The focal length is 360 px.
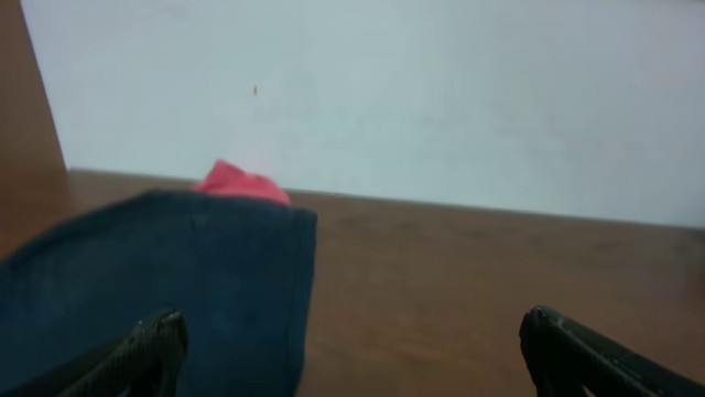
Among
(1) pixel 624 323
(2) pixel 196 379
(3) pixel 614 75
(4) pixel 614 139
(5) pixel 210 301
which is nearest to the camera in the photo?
(2) pixel 196 379

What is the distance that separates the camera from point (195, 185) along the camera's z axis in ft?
2.000

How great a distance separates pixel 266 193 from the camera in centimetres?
56.0

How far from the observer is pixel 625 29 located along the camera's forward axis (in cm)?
51.1

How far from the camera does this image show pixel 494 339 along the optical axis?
0.353 m

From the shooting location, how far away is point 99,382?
6.3 centimetres

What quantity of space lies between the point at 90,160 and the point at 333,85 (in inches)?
17.72

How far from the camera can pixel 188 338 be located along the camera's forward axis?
0.268m

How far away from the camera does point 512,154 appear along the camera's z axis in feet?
1.956

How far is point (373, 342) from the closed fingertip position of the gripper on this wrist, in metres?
0.261

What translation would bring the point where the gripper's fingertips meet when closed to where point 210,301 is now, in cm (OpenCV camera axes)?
(-12.2, 5.3, 20.7)

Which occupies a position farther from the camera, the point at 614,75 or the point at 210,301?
the point at 614,75

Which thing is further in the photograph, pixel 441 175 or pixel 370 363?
pixel 441 175

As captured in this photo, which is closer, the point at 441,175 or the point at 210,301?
the point at 210,301

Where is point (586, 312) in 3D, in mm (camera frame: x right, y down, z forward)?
(262, 129, 403)

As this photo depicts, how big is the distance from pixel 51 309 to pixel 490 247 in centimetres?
49.0

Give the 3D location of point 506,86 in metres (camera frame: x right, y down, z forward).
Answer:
(0.232, -0.173, 0.550)

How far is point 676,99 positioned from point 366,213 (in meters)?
0.514

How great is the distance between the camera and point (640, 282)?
1.530ft

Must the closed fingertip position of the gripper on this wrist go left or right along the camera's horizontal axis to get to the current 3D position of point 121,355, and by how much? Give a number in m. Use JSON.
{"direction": "left", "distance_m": 0.045}

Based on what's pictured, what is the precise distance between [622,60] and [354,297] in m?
0.528

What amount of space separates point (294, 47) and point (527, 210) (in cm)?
47.9

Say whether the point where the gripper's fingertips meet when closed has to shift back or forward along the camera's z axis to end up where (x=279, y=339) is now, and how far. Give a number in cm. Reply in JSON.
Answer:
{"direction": "forward", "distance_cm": 21.3}

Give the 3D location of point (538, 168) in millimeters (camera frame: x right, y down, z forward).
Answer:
(309, -52, 604)

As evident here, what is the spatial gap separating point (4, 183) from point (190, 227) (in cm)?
39.7

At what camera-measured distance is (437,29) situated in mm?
519

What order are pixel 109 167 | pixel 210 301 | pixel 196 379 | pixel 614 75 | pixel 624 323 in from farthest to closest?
pixel 109 167
pixel 614 75
pixel 624 323
pixel 210 301
pixel 196 379
